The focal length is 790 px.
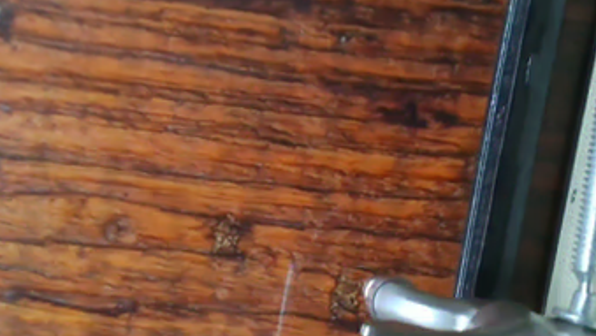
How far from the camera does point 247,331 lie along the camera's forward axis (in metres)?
0.455

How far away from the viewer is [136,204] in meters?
0.461

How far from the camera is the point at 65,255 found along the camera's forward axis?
0.463 metres

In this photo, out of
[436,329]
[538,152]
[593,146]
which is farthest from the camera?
[538,152]

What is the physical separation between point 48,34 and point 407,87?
20.2 cm

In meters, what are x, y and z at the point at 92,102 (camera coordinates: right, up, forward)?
(-0.114, 0.036, 0.463)

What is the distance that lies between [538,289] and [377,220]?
0.321ft

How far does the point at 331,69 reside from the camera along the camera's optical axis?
45.4 centimetres

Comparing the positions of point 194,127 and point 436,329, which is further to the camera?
point 194,127

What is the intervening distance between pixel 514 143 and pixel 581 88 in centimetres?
5.7

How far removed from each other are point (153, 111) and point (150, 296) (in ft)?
0.342

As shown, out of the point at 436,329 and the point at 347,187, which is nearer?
the point at 436,329

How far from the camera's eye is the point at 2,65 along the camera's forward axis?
467mm

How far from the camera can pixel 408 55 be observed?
0.451 meters

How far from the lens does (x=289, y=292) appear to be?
1.489 ft

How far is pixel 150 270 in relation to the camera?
18.10 inches

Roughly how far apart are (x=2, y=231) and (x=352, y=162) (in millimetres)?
199

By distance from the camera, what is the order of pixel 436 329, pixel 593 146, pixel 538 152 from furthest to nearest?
pixel 538 152 → pixel 593 146 → pixel 436 329

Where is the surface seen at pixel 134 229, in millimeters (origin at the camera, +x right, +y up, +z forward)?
(-92, -35, 461)

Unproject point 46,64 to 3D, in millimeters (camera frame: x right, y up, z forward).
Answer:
(-139, 57, 466)

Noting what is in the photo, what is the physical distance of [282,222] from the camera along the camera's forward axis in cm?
45.5

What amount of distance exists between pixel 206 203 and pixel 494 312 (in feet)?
0.698

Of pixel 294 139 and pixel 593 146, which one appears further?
pixel 294 139
